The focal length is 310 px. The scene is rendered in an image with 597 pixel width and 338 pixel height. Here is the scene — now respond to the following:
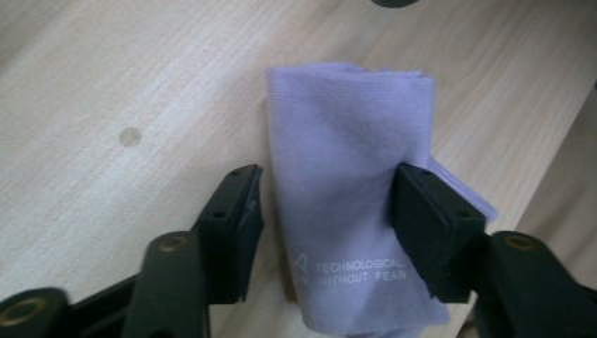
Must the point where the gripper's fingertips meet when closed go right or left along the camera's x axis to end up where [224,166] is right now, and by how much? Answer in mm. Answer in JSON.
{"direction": "left", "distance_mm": 35}

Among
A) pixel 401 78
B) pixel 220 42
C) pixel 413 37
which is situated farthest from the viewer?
pixel 413 37

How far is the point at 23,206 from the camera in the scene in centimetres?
9.0

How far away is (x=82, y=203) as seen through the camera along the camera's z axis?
0.09 metres

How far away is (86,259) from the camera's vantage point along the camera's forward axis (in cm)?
9.4

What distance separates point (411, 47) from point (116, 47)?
0.11 meters

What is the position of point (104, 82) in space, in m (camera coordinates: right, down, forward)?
(-0.061, -0.028, 0.096)

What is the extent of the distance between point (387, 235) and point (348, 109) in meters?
0.04

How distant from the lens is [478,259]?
0.07 meters

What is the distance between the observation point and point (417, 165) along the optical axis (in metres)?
0.09

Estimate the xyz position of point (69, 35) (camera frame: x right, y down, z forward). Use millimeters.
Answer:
(-71, -41, 93)

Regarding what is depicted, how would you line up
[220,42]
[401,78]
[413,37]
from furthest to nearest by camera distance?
[413,37]
[220,42]
[401,78]

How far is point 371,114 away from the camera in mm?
86

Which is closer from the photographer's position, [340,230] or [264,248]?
[340,230]

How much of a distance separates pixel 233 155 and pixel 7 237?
0.227 feet

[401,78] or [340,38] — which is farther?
[340,38]

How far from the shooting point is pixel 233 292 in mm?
65

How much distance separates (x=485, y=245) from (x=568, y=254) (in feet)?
0.78

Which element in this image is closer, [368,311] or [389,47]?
[368,311]

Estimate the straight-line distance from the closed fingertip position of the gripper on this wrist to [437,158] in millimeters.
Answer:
55

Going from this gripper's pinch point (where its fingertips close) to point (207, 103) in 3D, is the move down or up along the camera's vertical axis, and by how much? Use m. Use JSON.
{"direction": "up", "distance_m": 0.030}

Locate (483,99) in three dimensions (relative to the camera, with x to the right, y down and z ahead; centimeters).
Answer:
(8.5, -3.2, 14.0)

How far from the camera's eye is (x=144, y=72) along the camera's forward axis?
9.9cm

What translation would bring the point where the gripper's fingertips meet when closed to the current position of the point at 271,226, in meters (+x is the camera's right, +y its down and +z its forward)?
(-0.020, 0.013, -0.002)

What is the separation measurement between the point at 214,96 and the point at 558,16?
17.6cm

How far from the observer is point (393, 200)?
3.58 inches

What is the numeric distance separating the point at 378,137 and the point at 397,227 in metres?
0.03
